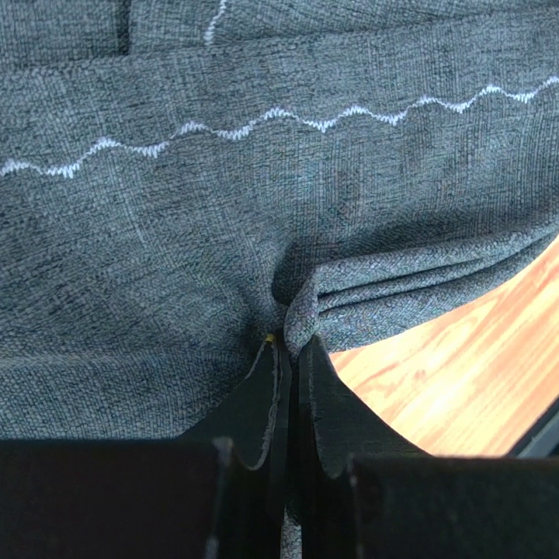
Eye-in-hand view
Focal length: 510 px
teleop check: sideways distance from claw to the cloth at pixel [78, 218]?
Answer: My estimate is 0.051 metres left.
What's the camera's distance to the cloth at pixel [78, 218]?
Answer: Depth: 0.118 metres.
